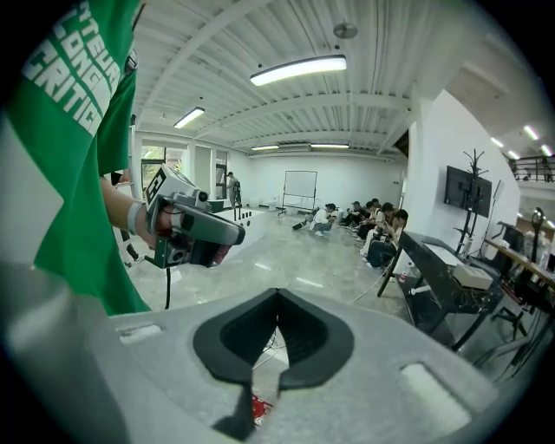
In terms of distance to the camera, between the spot at pixel (202, 194) and the spot at pixel (327, 282) the larger belongs to the spot at pixel (327, 282).
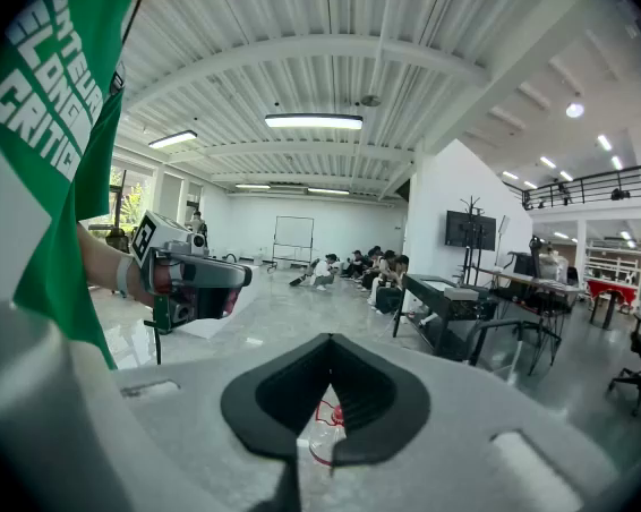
In terms of distance to the camera, between the spot at pixel (450, 229) and the spot at pixel (369, 102) the larger belongs to the spot at pixel (450, 229).
